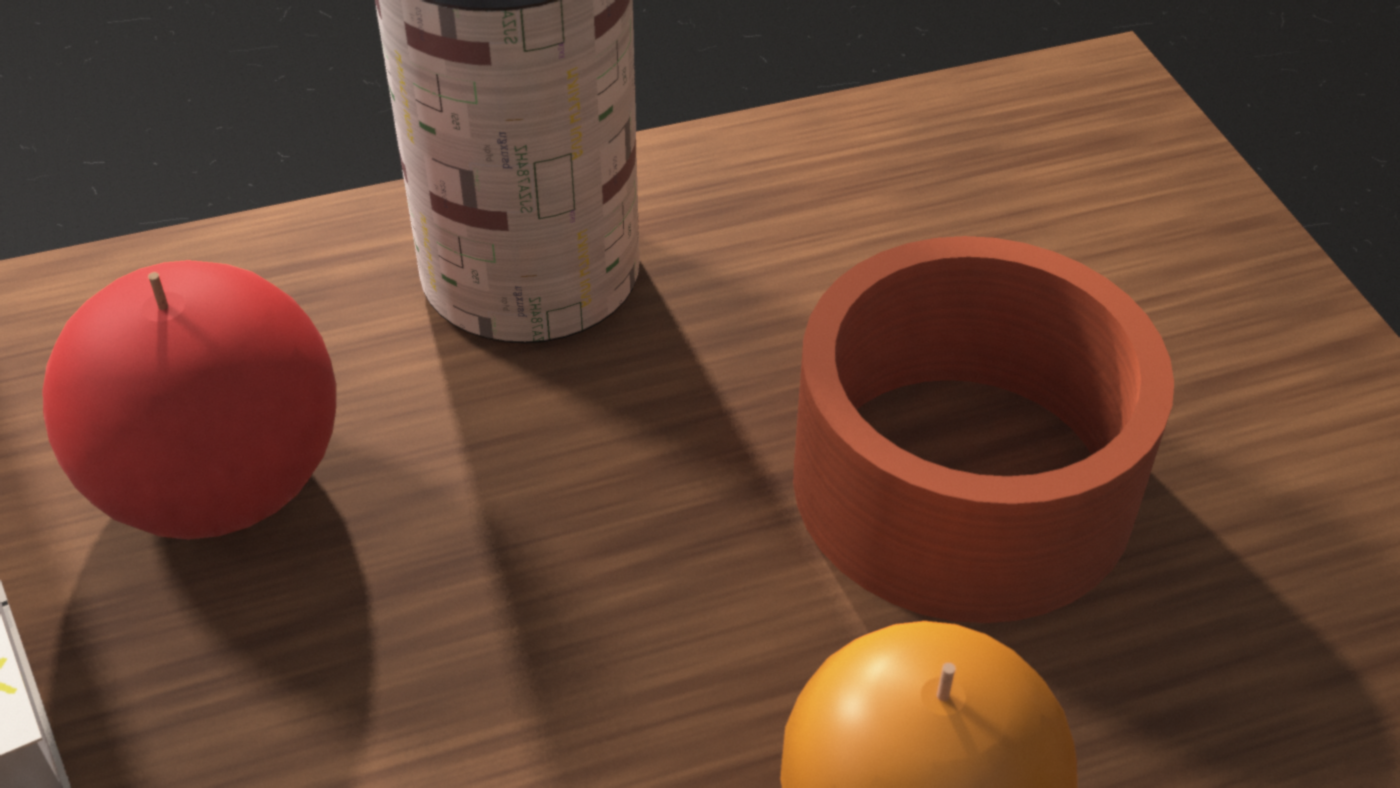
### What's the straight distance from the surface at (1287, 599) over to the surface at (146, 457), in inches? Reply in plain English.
It's about 11.2 inches.

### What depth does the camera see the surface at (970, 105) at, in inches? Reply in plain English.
About 22.1 inches.

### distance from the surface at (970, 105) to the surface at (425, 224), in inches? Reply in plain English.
The distance is about 8.0 inches.

